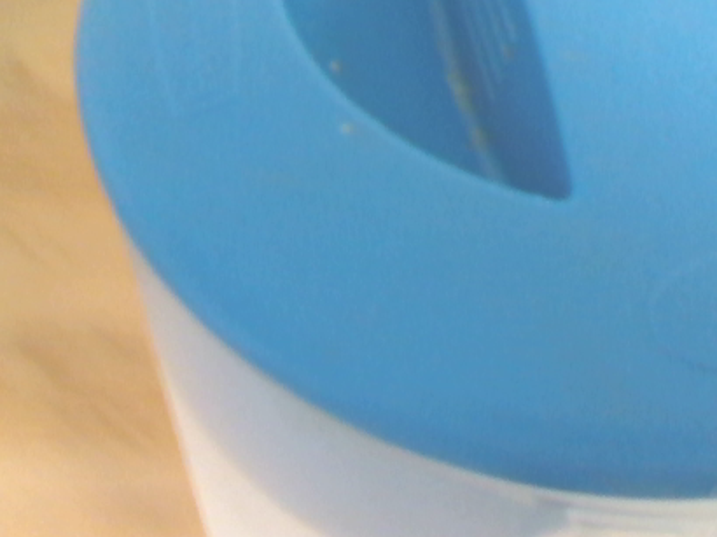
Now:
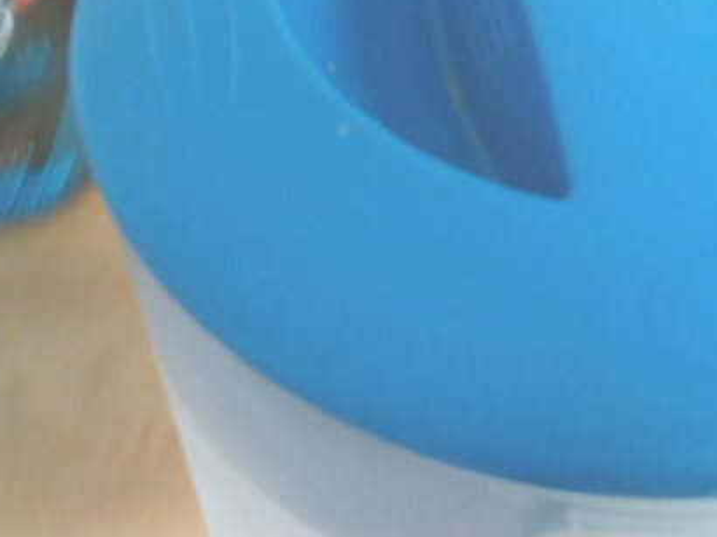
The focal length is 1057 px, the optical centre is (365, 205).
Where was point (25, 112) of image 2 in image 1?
out of view
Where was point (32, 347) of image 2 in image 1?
[43, 31]
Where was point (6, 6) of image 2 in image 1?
out of view
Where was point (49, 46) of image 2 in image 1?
out of view
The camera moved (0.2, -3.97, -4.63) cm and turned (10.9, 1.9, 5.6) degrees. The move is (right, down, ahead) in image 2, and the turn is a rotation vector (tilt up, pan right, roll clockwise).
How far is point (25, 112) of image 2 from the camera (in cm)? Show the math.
Same point in image 1: out of view, so can't triangulate
Depth by eye ≈ 47.6 cm
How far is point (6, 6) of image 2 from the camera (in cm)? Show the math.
Same point in image 1: out of view, so can't triangulate
Depth by eye ≈ 42.3 cm
